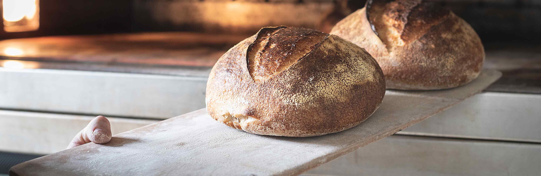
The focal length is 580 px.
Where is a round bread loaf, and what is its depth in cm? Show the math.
Position in the image: (295, 84)
Edge pixels: (207, 86), (384, 81)
Apparent span = √((384 - 207)² + (86 - 81)²) = 177 px
Real span ≈ 24.5 cm
Distance from the camera = focal length × real span / apparent span = 580 × 24.5 / 177 = 80.3 cm
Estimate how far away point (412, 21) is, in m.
1.039
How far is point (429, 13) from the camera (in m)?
1.051
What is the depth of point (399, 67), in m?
1.012
